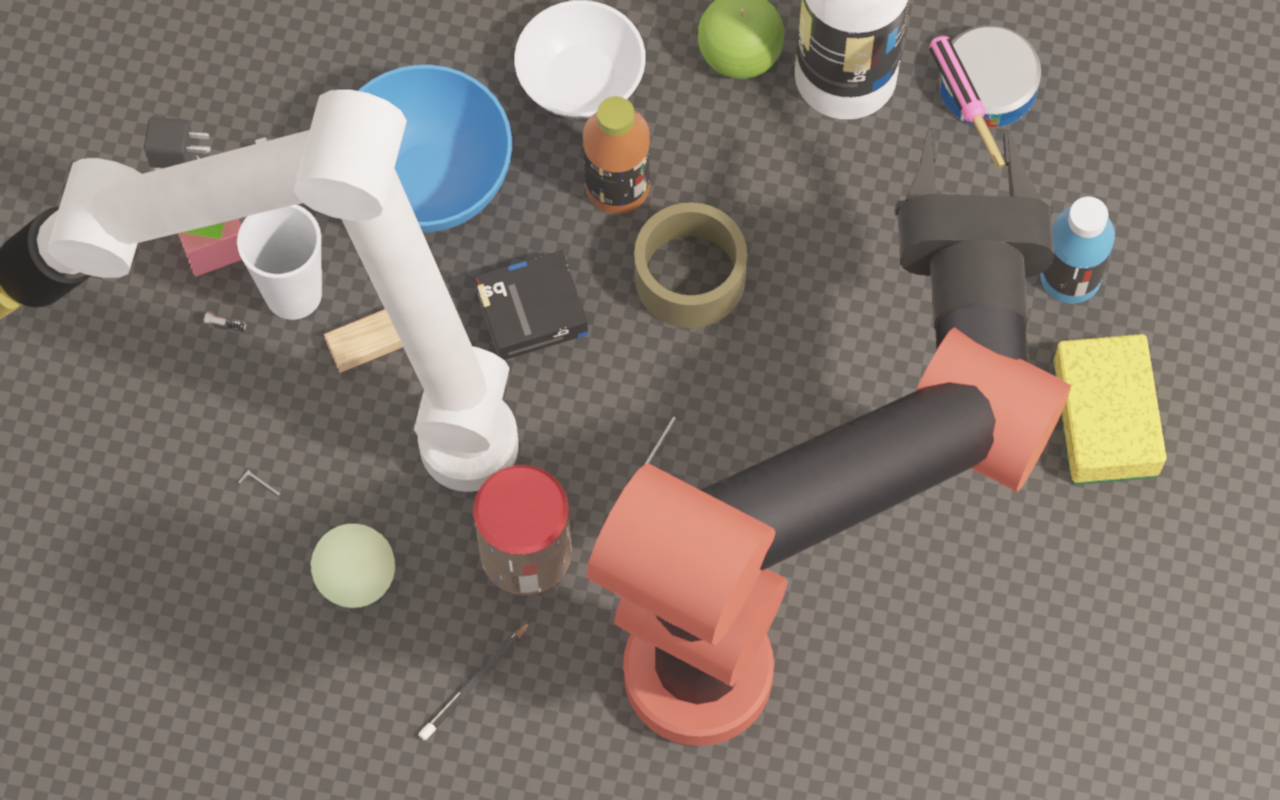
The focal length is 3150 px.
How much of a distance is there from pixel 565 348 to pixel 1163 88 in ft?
1.860

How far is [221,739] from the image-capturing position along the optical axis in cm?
250.5

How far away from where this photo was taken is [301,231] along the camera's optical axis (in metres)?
2.590

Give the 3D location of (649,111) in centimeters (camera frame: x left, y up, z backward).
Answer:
(-0.8, 24.8, -271.1)

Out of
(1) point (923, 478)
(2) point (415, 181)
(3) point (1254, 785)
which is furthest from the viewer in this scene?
(2) point (415, 181)

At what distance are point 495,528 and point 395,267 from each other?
304mm

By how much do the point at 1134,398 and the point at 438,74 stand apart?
64.2cm

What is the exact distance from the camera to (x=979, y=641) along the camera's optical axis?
2532 mm

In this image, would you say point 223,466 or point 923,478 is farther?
point 223,466

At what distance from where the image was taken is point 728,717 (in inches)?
97.38

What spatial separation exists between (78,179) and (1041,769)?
2.879ft

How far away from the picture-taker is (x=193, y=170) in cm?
220.3

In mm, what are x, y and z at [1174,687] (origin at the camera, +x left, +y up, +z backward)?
(-426, -229, -2517)

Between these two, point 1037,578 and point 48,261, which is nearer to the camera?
point 48,261

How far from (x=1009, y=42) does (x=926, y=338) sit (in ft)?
0.895

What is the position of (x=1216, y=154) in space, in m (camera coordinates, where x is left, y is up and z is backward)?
(-0.492, 0.210, -2.693)

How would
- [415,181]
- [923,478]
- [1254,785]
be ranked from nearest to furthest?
[923,478]
[1254,785]
[415,181]

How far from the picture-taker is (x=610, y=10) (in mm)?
2708

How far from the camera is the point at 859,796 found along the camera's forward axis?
97.84 inches

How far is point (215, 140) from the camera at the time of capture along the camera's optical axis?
8.868ft

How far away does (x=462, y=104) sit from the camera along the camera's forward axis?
268.2cm

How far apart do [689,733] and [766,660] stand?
0.278 feet
